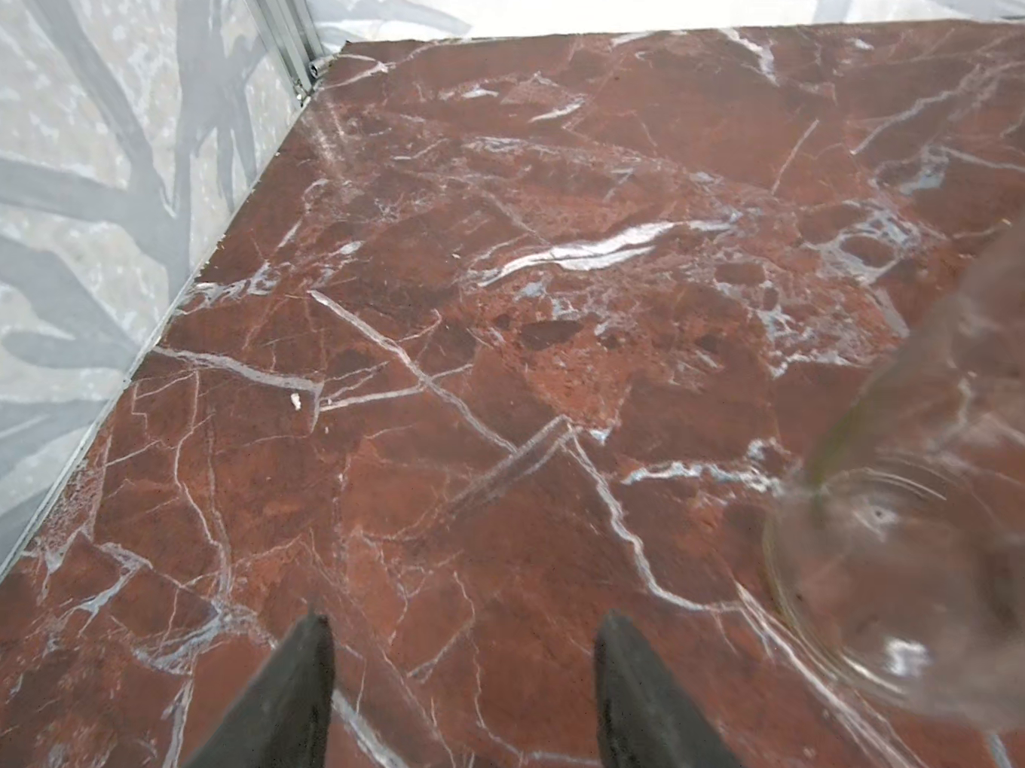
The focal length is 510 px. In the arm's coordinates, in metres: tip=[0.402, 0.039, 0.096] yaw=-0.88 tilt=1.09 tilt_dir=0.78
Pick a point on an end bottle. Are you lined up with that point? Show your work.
End bottle: at (995, 528)
Where the gripper would land if lowered vertically: (508, 680)
Offset right in the picture ≈ 0.160 m
Offset up in the picture ≈ 0.036 m
Picture right, in the arm's axes = (cos(yaw), sin(yaw)) = (cos(-0.88), sin(-0.88)) = (0.637, -0.771)
Picture up, in the arm's axes = (-sin(yaw), cos(yaw)) = (0.771, 0.637)
Move = offset right × picture right + offset up × picture up = 0.160 × (0.637, -0.771) + 0.036 × (0.771, 0.637) = (0.130, -0.100) m
Goal = tip + move = (0.402, 0.039) + (0.130, -0.100) = (0.532, -0.061) m
Distance to move = √(0.130² + (-0.100)²) = 0.164 m
Lined up (within 0.02 m)? 0.164 ≥ 0.02, so no
